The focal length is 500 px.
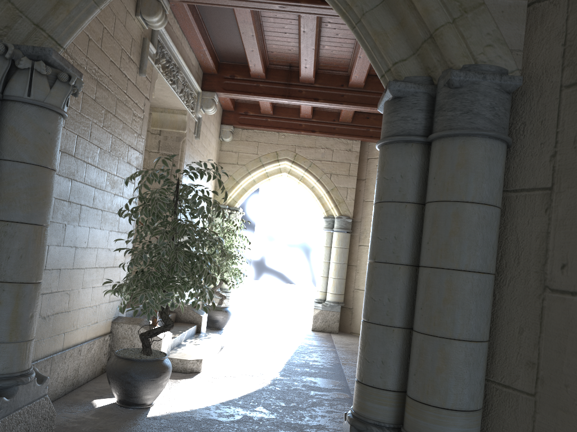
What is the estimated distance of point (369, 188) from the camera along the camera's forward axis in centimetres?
763

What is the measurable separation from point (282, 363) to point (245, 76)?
11.1ft

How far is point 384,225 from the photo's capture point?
1891mm

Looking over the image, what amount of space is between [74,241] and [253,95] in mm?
3478

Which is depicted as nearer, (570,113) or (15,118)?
(570,113)

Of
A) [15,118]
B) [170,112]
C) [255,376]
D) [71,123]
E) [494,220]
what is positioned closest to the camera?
[494,220]

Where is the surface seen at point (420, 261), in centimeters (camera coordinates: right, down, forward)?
(48, 8, 181)

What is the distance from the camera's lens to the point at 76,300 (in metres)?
3.27

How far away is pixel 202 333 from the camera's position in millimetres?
5449

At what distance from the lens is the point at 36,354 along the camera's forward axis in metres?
2.84

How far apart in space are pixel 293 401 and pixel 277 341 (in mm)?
2524

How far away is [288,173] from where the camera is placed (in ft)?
25.4

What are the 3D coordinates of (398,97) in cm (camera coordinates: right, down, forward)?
(42, -54, 190)

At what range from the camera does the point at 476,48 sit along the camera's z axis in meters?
1.74

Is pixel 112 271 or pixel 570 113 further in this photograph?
pixel 112 271

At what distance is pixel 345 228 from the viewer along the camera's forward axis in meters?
7.50

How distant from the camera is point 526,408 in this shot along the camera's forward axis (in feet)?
5.36

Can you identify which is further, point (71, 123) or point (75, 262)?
point (75, 262)

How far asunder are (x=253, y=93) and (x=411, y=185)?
14.8 feet

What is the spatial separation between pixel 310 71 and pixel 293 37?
477 millimetres

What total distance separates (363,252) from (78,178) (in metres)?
5.13

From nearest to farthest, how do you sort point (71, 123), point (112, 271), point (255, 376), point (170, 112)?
point (71, 123) < point (112, 271) < point (255, 376) < point (170, 112)

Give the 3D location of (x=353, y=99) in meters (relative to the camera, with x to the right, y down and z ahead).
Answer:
(0.77, -1.67, 5.97)
